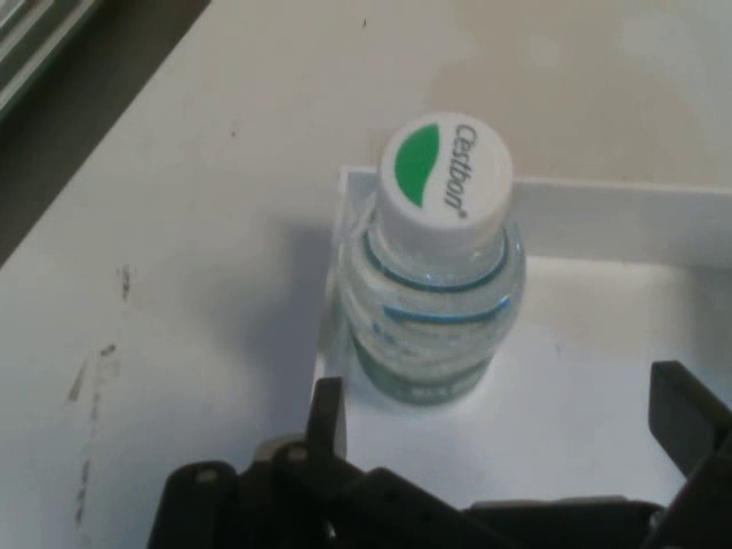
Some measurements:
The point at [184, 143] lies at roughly 37.7 cm from the camera.
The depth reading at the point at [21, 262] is 35.2 cm.
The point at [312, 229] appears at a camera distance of 35.8 cm.
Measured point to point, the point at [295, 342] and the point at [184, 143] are 12.9 cm apart.
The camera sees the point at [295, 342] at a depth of 33.5 cm.
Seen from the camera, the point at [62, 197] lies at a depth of 36.5 cm.
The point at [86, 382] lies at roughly 32.9 cm from the camera.
